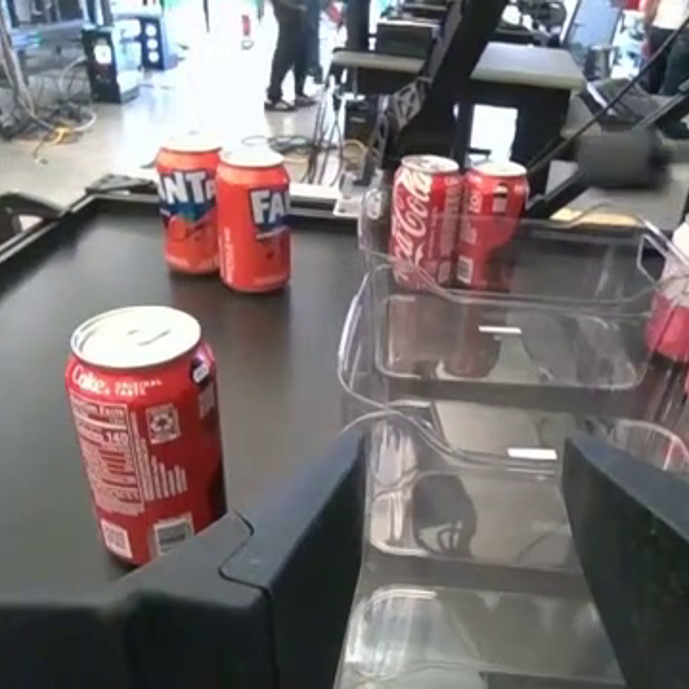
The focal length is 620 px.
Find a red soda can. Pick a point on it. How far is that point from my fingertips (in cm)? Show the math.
Where the fingertips would meet: pixel (479, 458), depth ~ 11.0 cm
Red soda can: pixel (144, 431), depth ~ 27.4 cm
Ahead = object depth - fingertip depth = 27.4 - 11.0 = 16.4 cm
Right of the fingertips ~ -13.3 cm
Down from the fingertips ~ 1.7 cm
Total distance = sqrt(ahead**2 + right**2 + down**2) = sqrt(16.4**2 + (-13.3)**2 + 1.7**2) = 21.2 cm
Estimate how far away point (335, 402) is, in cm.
46.2
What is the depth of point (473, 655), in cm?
29.6
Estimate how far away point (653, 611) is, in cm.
7.4
